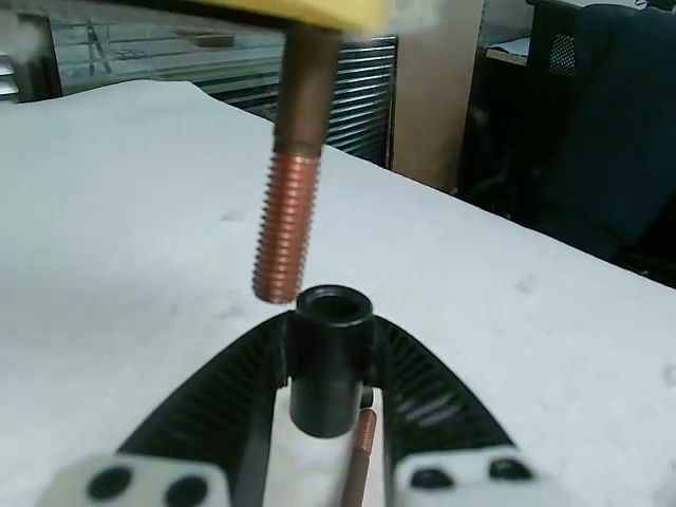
Check: the surface at (182, 274) nearer than 0.7 metres to camera? True or false?
true
Which is nearer in depth, the surface at (454, 395) or the surface at (596, 386)?
surface at (454, 395)
Compared with the surface at (124, 266), is the surface at (560, 49) closer to the camera? True or false?
false
Check whether the distance from the camera to the surface at (470, 338) is below 0.13 metres. True or false?
false
Camera-to-surface at (115, 388) range in metres?
0.259
